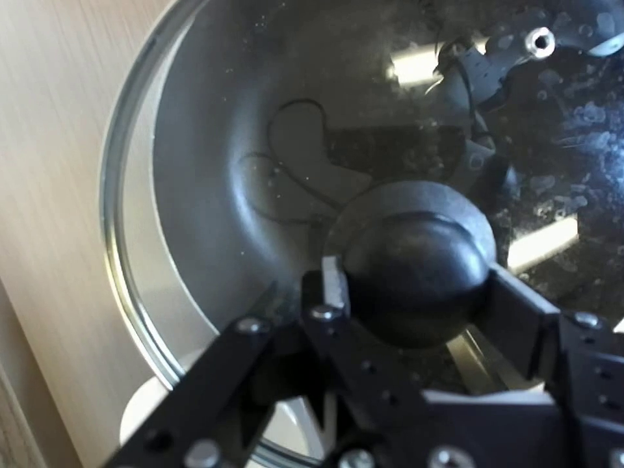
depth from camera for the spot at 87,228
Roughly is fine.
Roughly 37 centimetres

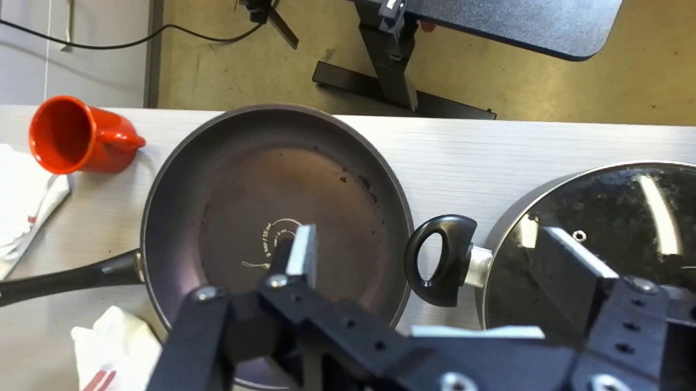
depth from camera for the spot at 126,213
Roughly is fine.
Roughly 54 centimetres

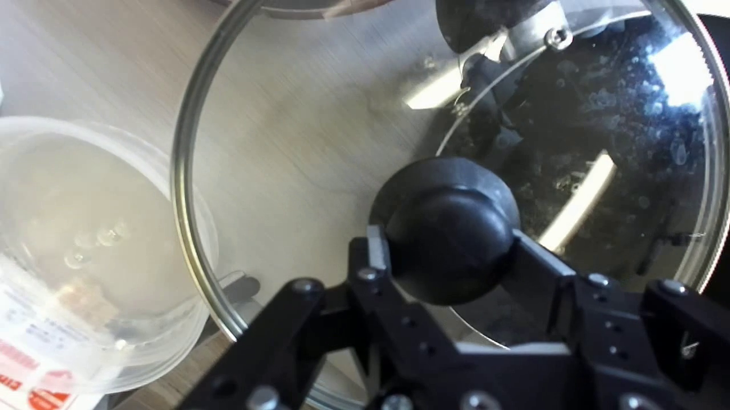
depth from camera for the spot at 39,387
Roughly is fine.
Roughly 42 centimetres

